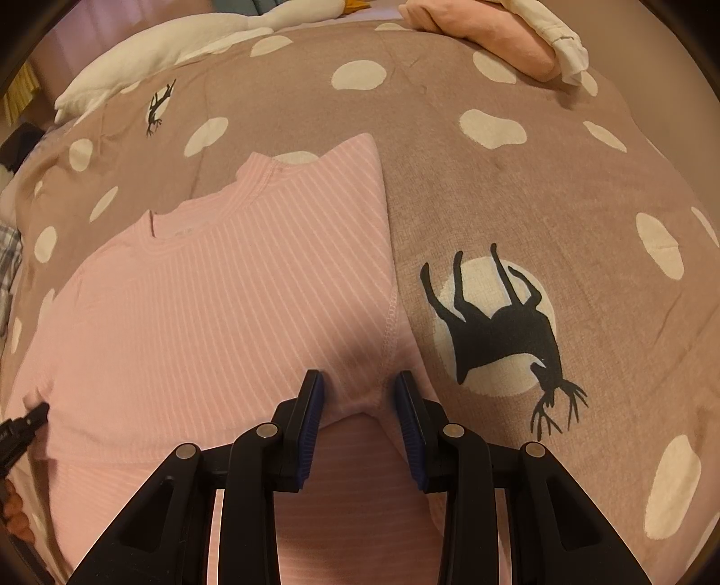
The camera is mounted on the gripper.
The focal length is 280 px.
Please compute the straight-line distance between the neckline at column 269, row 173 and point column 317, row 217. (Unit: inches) 3.2 in
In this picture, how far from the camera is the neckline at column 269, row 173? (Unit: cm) 18.7 cm
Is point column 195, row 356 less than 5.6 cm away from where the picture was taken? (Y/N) N
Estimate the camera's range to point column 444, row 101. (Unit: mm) 217 mm
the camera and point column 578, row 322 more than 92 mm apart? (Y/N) Y
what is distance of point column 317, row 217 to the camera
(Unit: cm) 14.7 cm
